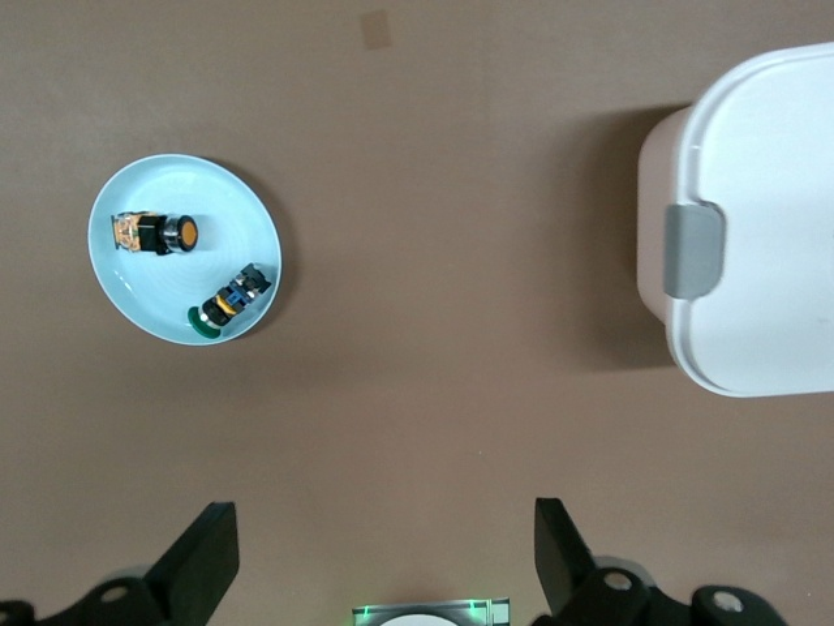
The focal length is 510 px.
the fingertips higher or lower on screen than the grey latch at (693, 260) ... Lower.
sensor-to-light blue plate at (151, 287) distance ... 50.8 centimetres.
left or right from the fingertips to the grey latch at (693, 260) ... Right.
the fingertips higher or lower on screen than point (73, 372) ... Lower.
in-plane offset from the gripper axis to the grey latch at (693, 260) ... Right 19.5 centimetres and up 8.6 centimetres.
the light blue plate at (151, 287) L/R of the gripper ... Left.
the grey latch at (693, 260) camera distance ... 34.0 centimetres.
